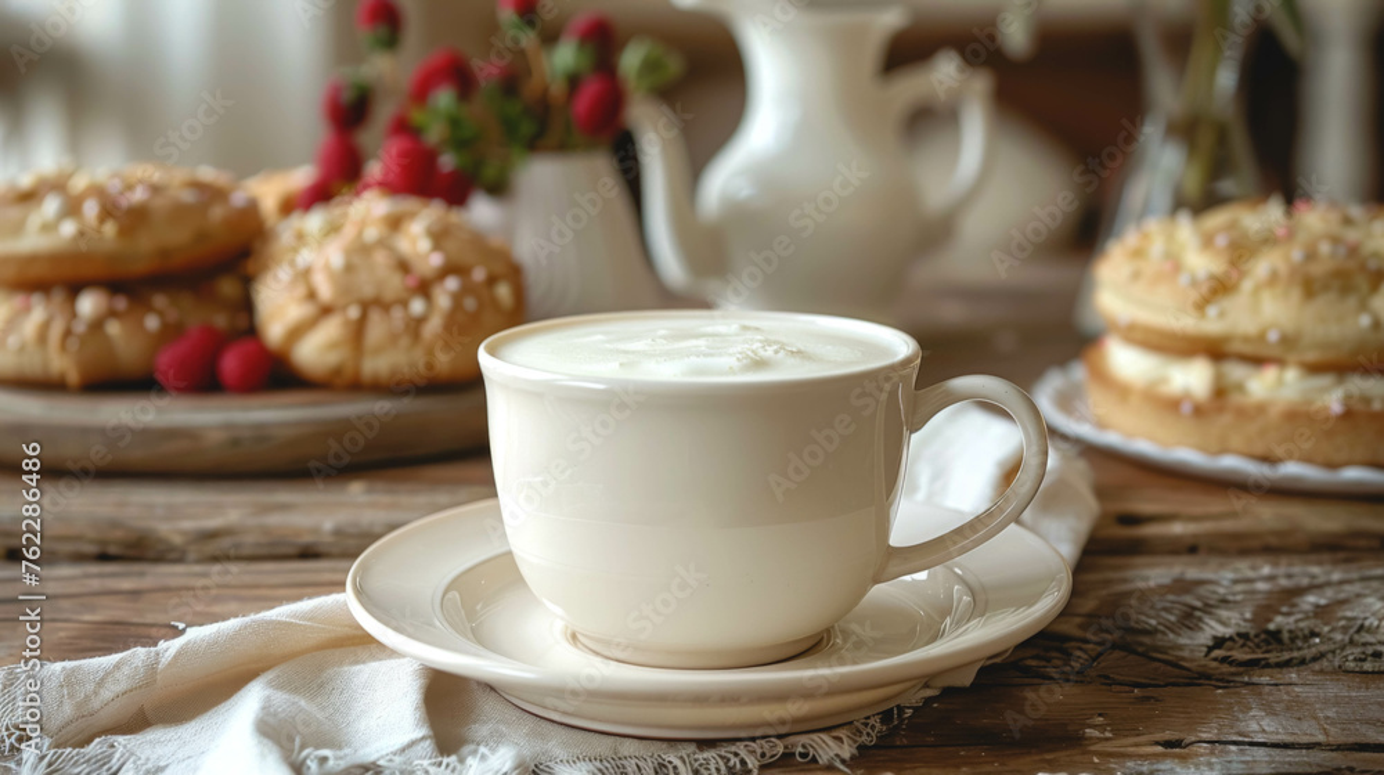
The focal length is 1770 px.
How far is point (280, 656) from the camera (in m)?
0.384
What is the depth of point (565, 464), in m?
0.357
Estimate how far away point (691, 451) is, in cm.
34.9
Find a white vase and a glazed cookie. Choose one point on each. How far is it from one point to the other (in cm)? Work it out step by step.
White vase: at (579, 237), depth ≈ 68.2 cm
Glazed cookie: at (384, 291), depth ≈ 58.3 cm
Gap across the image ≈ 6.4 cm
Depth gap = 68.2 - 58.3 = 9.9 cm
Straight-line distance = √(gap across the image² + depth gap²) = √(6.4² + 9.9²) = 11.8 cm
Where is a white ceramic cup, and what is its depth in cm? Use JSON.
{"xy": [721, 494], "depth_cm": 35.0}
